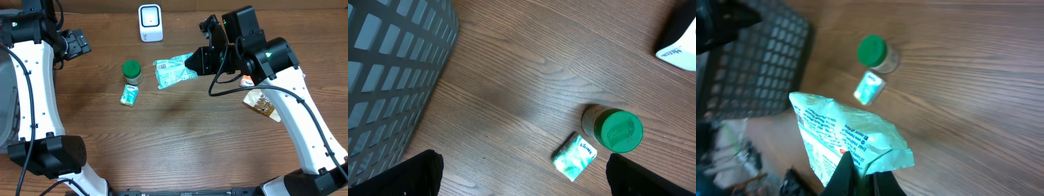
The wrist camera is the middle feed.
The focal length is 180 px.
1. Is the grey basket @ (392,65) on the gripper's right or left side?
left
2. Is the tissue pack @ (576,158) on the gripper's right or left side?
right
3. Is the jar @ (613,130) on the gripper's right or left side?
right
